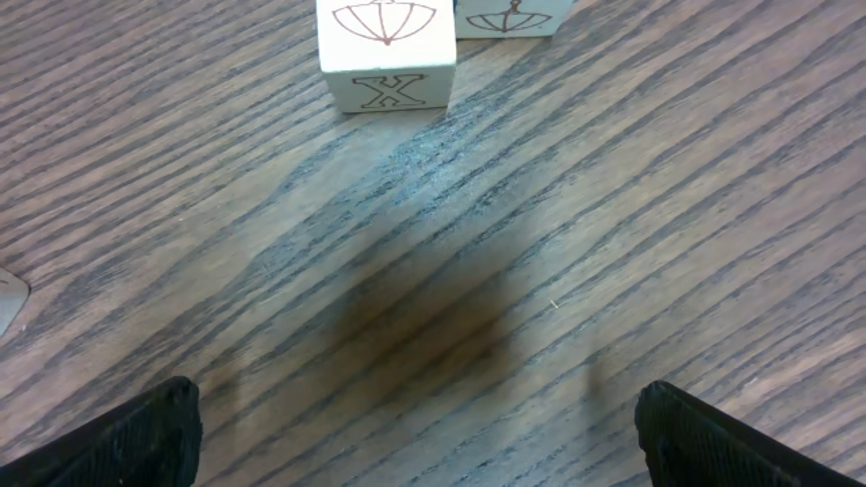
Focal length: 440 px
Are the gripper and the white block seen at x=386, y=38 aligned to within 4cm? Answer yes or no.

no

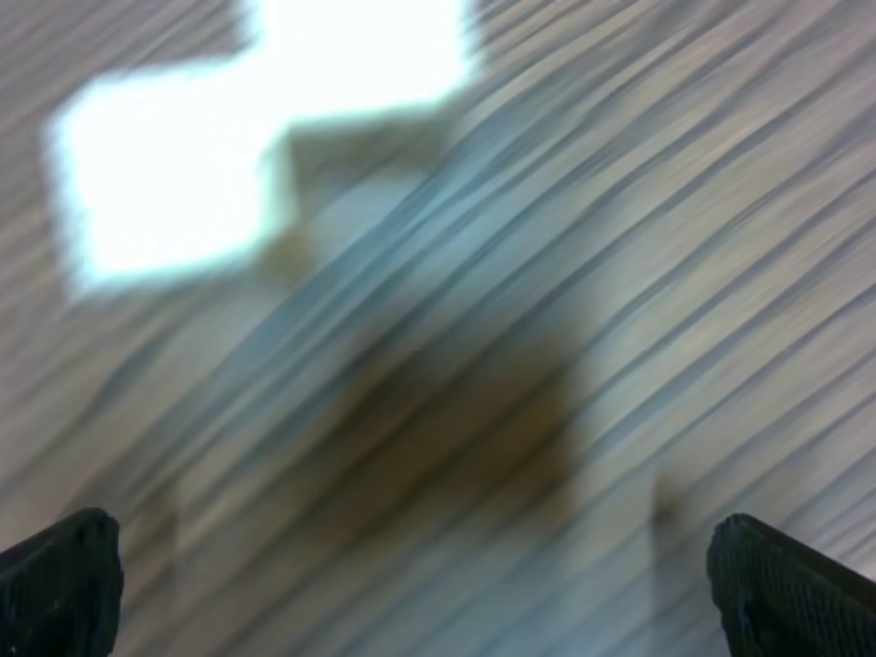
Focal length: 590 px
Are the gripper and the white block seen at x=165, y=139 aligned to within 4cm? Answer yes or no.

no

